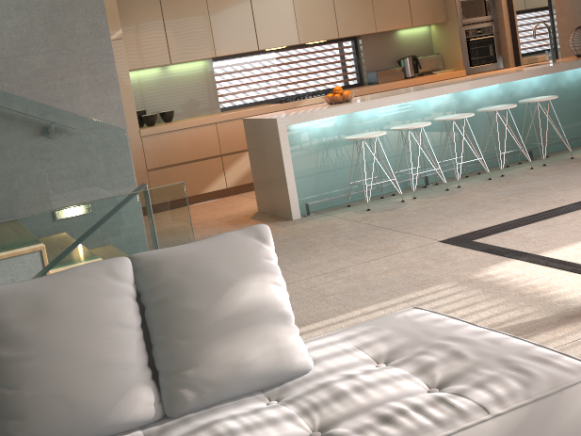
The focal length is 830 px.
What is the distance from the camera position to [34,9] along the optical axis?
617 cm

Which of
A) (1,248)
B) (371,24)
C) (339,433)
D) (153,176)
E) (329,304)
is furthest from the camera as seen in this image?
(371,24)

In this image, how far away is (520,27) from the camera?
11.5 m

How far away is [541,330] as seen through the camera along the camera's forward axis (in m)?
3.80

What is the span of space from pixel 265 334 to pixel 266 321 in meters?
0.04

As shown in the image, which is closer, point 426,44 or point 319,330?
point 319,330

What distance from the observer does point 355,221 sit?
678 centimetres

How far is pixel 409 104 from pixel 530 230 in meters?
2.49

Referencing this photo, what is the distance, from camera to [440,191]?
7.47 meters

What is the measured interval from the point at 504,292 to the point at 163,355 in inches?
94.8

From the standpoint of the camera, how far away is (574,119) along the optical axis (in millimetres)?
8675

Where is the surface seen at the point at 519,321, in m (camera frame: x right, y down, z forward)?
(1.07, 0.48, 3.95)

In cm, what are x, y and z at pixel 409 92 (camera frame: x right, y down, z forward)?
(110, -116, 763)

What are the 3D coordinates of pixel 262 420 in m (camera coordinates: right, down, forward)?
(-0.08, 0.56, 2.37)

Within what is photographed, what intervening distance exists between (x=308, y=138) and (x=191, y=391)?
5.07 m

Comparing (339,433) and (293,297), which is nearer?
(339,433)

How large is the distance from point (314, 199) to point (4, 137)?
10.6ft

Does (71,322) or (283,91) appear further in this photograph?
(283,91)

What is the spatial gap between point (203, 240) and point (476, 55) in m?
8.39

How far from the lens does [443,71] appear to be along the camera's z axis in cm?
1025

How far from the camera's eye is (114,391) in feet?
7.94

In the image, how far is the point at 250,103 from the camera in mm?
9932

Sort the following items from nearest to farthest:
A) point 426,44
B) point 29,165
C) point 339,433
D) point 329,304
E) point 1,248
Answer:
point 339,433 → point 1,248 → point 329,304 → point 29,165 → point 426,44
